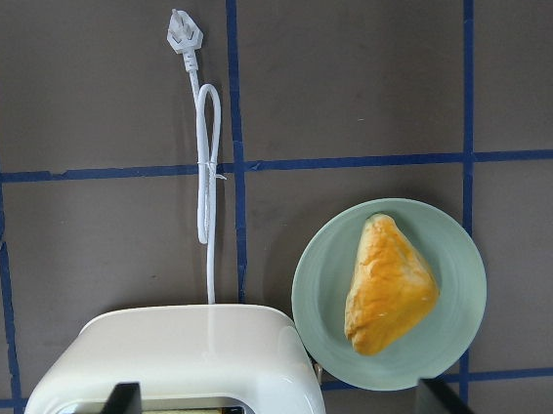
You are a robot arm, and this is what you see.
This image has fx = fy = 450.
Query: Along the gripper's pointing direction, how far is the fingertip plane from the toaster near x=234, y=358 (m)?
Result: About 0.176 m, forward only.
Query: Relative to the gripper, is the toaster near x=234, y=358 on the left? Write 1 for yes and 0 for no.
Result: 1
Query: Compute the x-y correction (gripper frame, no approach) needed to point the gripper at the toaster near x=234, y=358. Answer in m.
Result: Go 0.018 m to the left and 0.058 m down.
